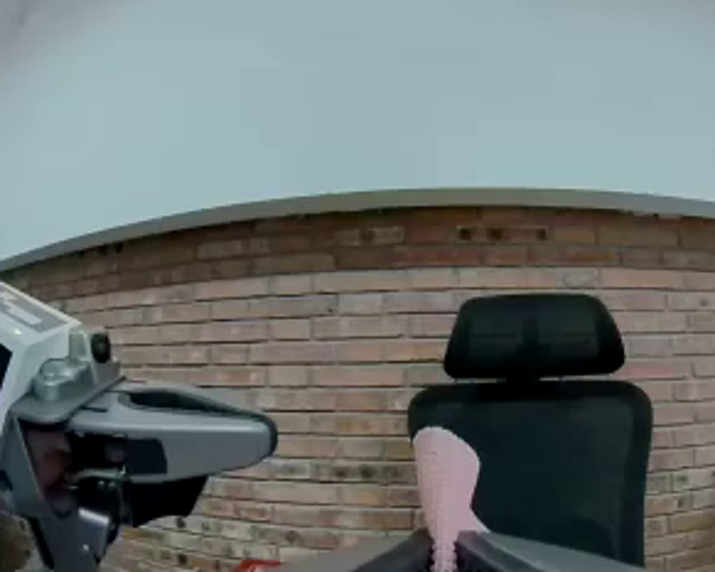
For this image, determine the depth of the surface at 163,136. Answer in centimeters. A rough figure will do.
109
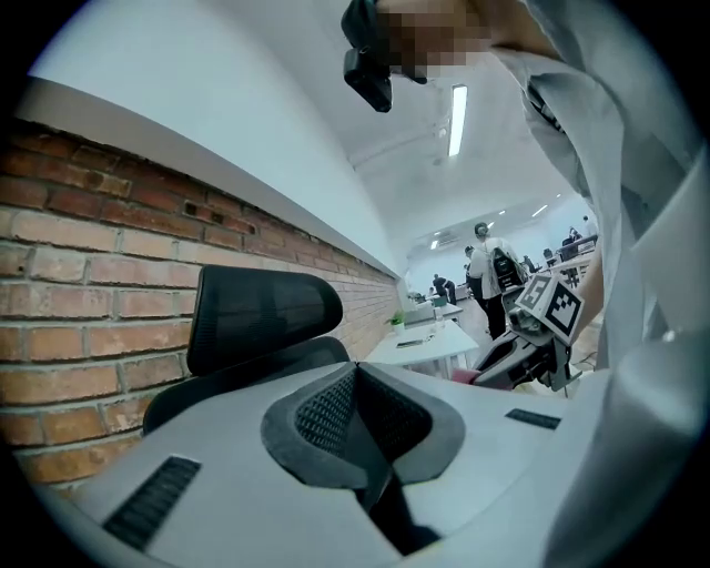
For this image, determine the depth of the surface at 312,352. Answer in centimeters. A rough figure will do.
48
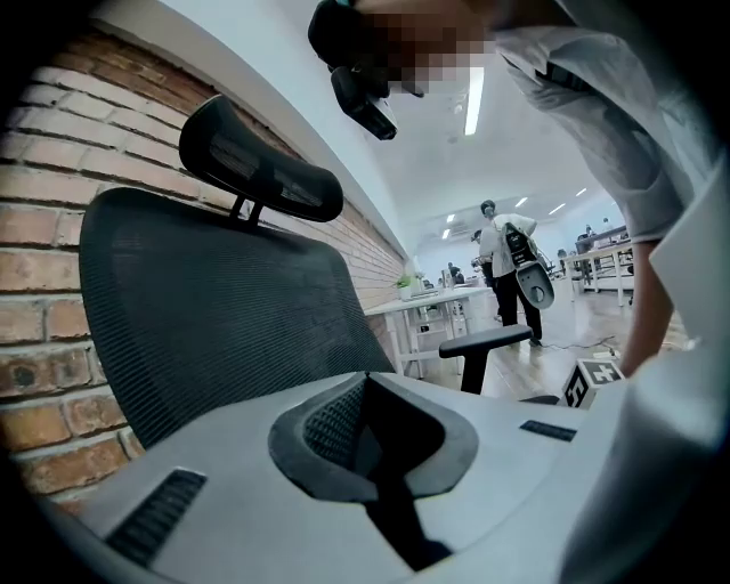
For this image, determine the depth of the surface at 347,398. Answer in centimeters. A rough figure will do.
8
